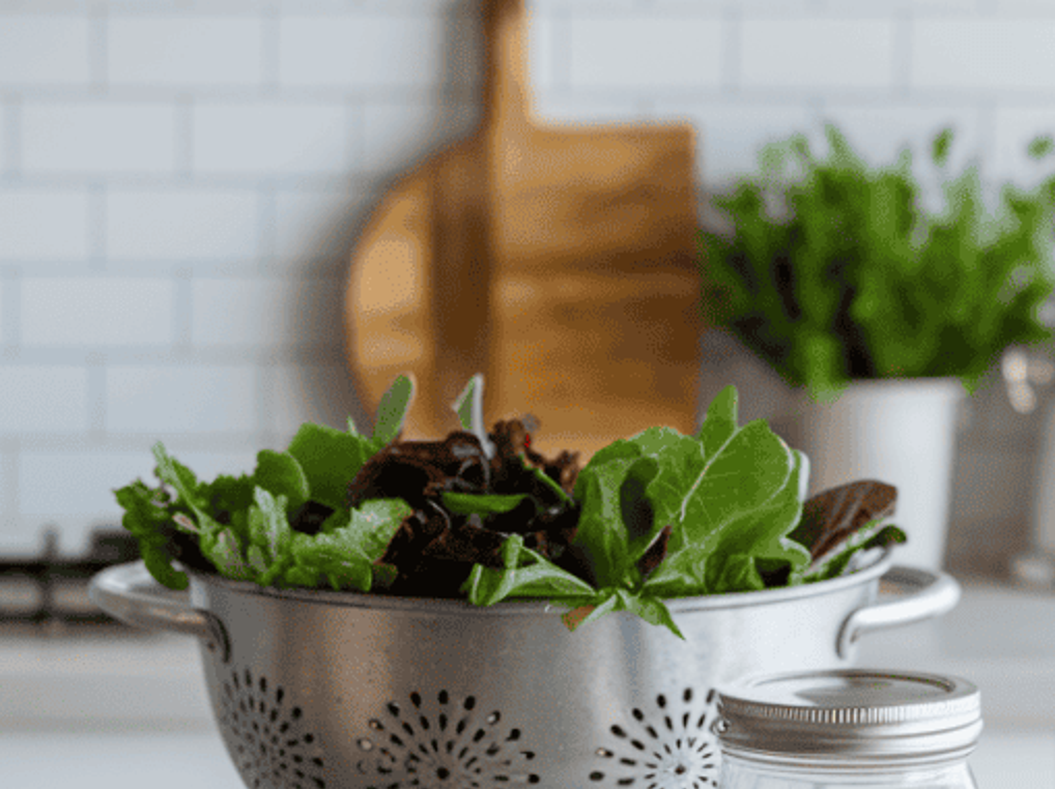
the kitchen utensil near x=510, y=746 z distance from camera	1.145m
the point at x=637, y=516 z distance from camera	1.137m
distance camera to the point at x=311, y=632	1.165m
